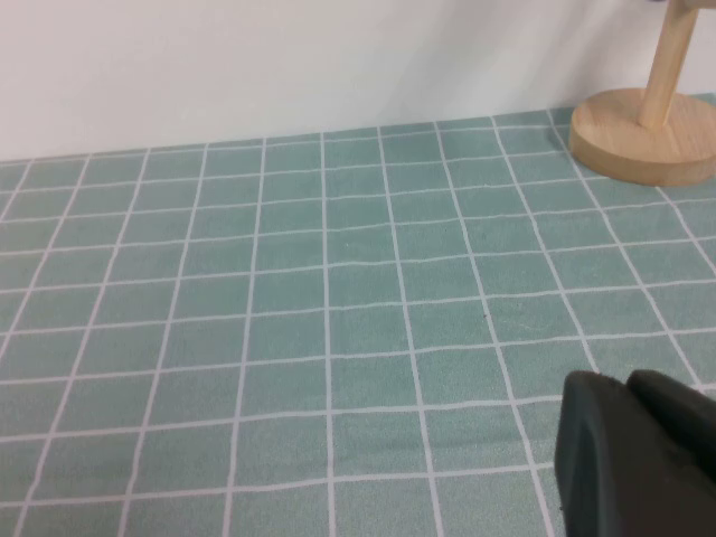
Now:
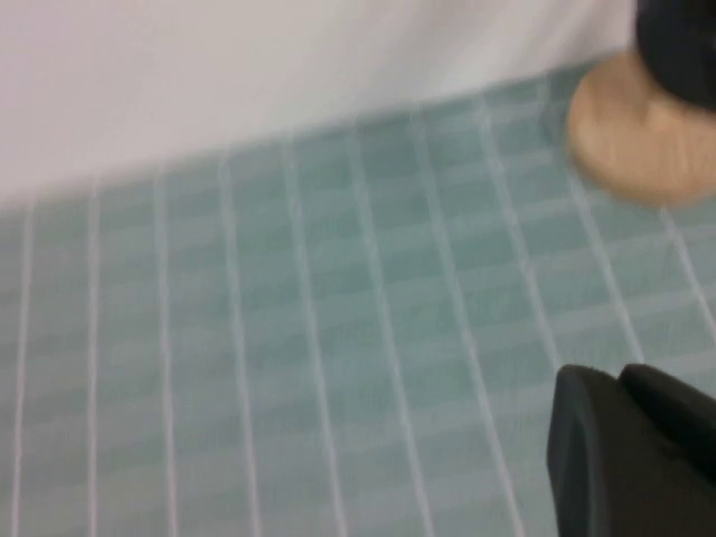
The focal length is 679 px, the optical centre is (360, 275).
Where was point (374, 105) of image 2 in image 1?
[402, 113]
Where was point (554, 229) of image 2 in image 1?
[557, 194]
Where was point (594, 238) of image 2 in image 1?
[594, 200]
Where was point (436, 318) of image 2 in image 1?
[443, 249]
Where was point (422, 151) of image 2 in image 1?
[442, 148]
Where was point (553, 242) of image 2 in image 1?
[556, 202]
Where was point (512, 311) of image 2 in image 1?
[515, 245]
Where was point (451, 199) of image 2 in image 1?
[464, 176]
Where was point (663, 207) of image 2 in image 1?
[659, 182]
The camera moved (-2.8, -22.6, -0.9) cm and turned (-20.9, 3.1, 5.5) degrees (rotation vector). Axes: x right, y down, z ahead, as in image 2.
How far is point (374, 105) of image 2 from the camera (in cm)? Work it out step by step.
Match in image 1: (402, 113)
Lens distortion: small
With the camera's turn undone = (402, 113) rotated by (20.9, -3.1, -5.5) degrees = (337, -190)
Parallax in y = -190 - 105 = -295 px
Pixels from centre = -190 - 275 = -465 px
Depth = (focal length · move down - pixels from centre · move ahead) / parallax = (679 · (-22.6) - (-465) · (-0.9)) / (-295) = (-15345.4 - 418.5) / (-295) = -15763.9 / (-295) = 53.4 cm
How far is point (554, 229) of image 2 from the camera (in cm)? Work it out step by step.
Match in image 1: (557, 194)
Lens distortion: small
With the camera's turn undone = (557, 194) rotated by (20.9, -3.1, -5.5) degrees = (517, -98)
Parallax in y = -98 - 229 = -327 px
Pixels from centre = -98 - 275 = -373 px
Depth = (focal length · move down - pixels from centre · move ahead) / parallax = (679 · (-22.6) - (-373) · (-0.9)) / (-327) = (-15345.4 - 335.7) / (-327) = -15681.1 / (-327) = 48.0 cm
